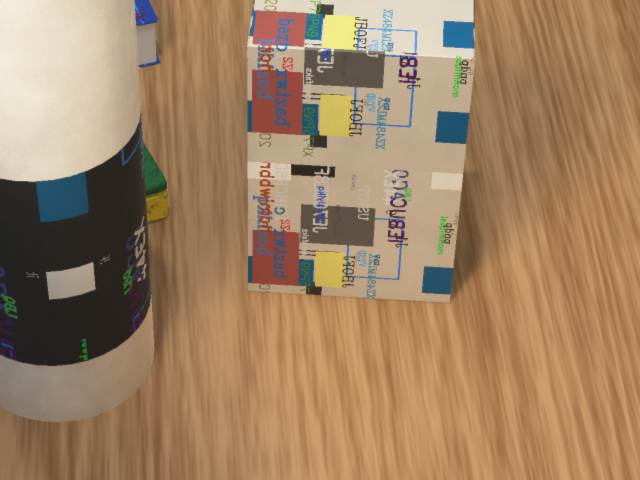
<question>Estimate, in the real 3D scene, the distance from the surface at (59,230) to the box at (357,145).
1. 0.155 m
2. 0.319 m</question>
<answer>1. 0.155 m</answer>
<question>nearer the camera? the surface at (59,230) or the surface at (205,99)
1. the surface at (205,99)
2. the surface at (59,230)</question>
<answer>2. the surface at (59,230)</answer>
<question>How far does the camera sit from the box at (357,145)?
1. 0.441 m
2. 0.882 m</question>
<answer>2. 0.882 m</answer>
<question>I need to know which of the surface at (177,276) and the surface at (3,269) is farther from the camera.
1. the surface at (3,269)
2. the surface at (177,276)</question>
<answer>2. the surface at (177,276)</answer>
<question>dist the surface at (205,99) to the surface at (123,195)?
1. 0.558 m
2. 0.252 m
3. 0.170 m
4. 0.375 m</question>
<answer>2. 0.252 m</answer>
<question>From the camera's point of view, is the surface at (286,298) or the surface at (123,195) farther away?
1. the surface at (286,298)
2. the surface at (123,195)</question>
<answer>1. the surface at (286,298)</answer>
